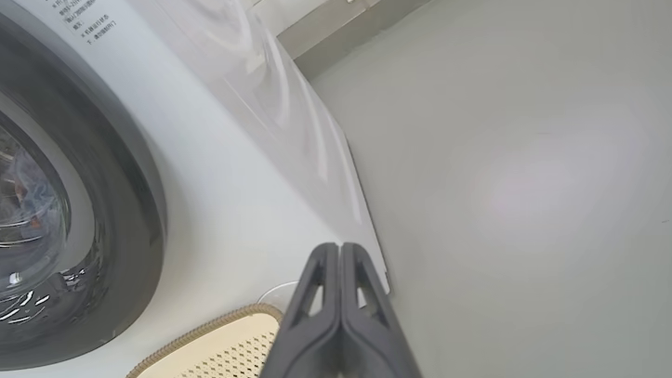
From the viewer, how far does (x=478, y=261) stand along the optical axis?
602mm

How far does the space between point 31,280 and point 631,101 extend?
80.3 cm

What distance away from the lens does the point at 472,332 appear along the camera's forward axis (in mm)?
539

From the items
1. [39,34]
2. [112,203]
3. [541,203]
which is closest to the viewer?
[39,34]

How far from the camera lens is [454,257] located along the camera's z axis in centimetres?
62.6

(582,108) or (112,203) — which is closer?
(112,203)

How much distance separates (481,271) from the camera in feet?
1.933

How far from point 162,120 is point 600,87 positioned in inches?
24.63

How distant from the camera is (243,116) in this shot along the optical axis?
44.5 centimetres

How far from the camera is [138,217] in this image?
41.5cm

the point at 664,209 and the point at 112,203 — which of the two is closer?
the point at 112,203

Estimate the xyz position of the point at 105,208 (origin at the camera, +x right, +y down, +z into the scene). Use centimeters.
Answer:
(-21.3, 1.8, 41.1)

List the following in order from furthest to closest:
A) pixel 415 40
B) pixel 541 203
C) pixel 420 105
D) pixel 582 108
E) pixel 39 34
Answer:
pixel 415 40 > pixel 420 105 > pixel 582 108 > pixel 541 203 > pixel 39 34

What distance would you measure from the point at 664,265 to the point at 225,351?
529 millimetres

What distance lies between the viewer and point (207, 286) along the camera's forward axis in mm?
546

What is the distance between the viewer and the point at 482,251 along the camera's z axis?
609mm

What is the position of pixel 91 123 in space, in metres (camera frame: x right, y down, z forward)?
(-0.196, -0.053, 0.360)

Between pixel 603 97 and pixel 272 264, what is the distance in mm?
533

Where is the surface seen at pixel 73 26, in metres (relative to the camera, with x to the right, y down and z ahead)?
(-0.205, -0.127, 0.355)

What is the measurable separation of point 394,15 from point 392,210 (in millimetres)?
665

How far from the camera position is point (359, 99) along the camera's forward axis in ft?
3.501

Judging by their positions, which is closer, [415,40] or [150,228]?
[150,228]

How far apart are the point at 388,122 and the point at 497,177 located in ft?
1.020
